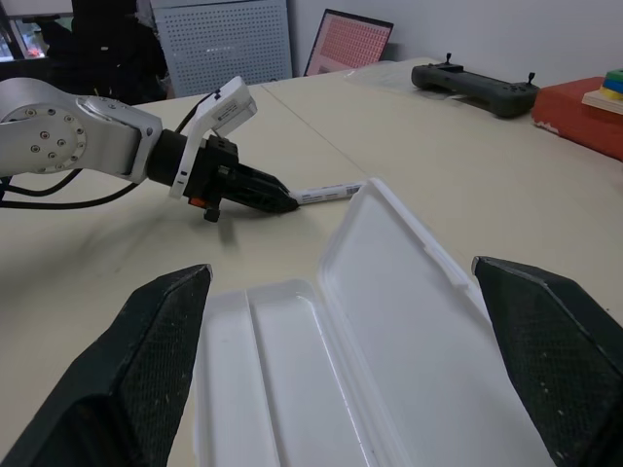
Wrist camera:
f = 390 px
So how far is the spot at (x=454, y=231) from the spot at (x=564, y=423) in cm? 30 cm
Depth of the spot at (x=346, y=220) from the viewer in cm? 26 cm
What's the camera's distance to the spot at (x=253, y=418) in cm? 21 cm
